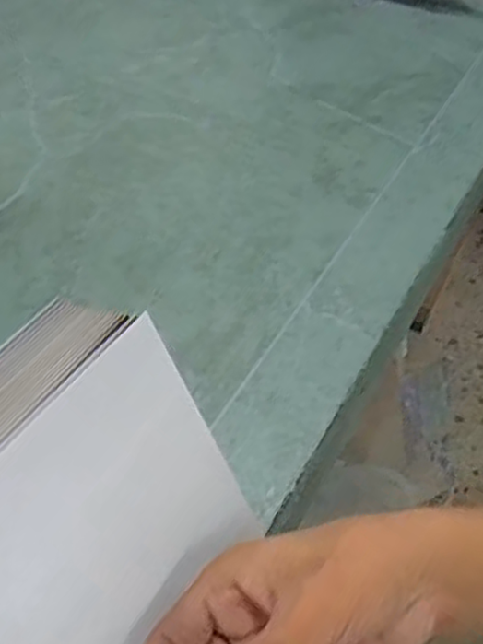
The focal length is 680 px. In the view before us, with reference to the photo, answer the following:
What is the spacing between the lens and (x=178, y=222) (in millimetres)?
564

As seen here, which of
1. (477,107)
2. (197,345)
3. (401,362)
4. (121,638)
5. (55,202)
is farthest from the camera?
(401,362)

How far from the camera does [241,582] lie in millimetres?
267

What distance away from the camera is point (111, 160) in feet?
2.030

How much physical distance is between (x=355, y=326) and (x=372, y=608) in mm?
268

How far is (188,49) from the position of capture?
2.443 feet

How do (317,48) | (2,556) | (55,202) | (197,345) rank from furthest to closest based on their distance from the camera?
(317,48) > (55,202) > (197,345) > (2,556)

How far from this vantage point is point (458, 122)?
2.121 ft

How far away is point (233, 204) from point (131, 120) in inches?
6.29

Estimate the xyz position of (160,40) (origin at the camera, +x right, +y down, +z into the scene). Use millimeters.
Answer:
(-92, -320, 756)

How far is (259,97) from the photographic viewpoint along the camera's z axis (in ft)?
2.243

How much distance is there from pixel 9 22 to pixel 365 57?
0.425m

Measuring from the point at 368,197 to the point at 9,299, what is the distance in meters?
0.311

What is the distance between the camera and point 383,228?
0.562 meters

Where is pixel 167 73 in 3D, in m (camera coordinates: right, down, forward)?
(-0.077, -0.257, 0.690)

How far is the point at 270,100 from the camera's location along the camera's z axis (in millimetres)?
676

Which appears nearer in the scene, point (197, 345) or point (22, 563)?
point (22, 563)

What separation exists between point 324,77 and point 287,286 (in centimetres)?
30.8

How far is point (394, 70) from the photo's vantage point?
2.433 ft

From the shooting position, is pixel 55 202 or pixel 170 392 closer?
pixel 170 392

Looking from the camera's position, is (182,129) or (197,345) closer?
(197,345)

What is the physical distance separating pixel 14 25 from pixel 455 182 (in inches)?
21.60

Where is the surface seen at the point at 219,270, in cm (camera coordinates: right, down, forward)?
(-1.7, -4.1, 53.6)
